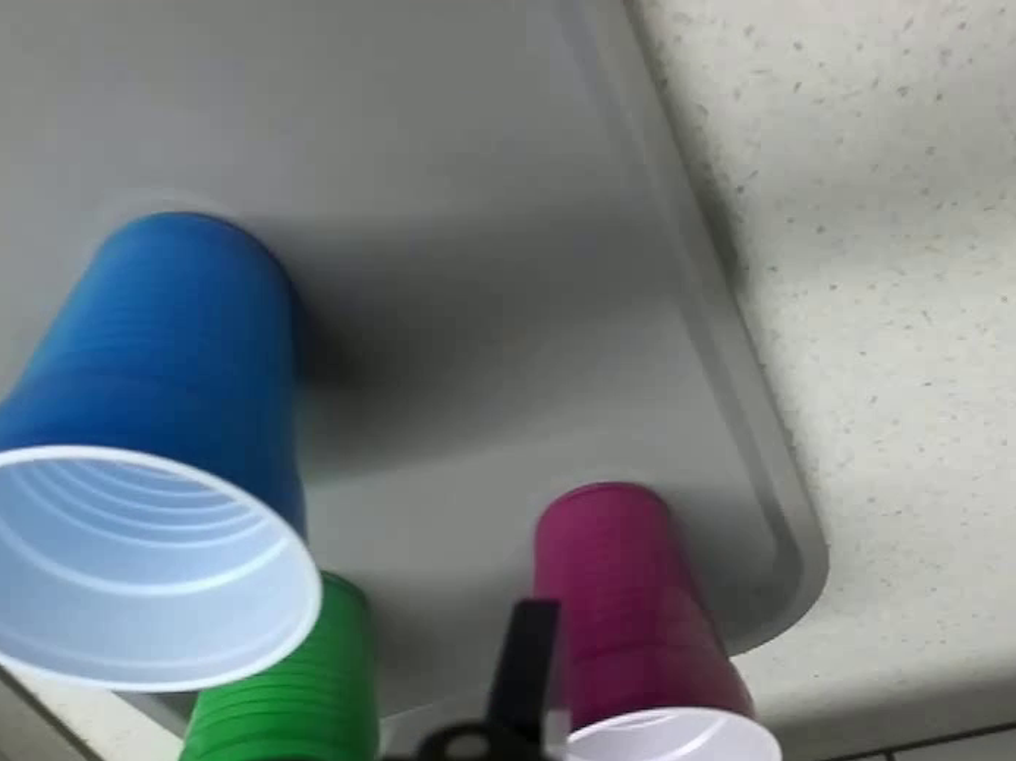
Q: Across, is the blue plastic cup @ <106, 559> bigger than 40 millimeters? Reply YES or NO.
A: YES
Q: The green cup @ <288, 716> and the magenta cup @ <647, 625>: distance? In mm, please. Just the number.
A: 132
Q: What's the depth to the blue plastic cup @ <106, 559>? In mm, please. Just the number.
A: 302
